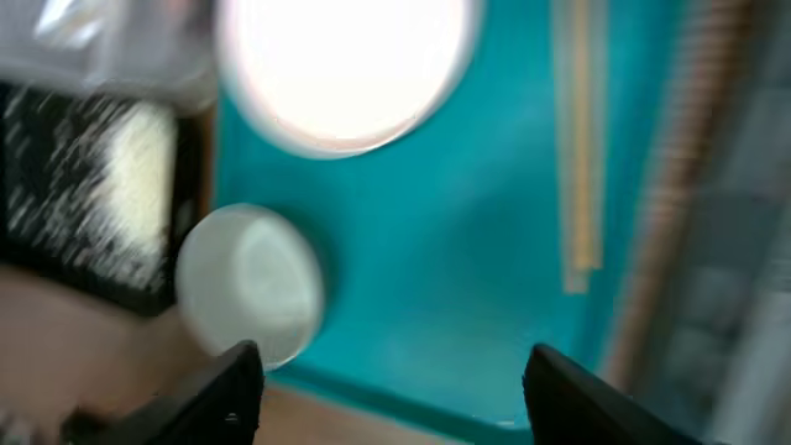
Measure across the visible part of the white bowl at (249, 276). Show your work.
Physical size ≈ 11.6 cm
Opposite edges: (176, 262), (323, 306)
Size in pixels = √((323 − 176)² + (306 − 262)²) = 153 px
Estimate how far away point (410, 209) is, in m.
0.292
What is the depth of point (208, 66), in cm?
31.3
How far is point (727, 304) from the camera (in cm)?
17.6
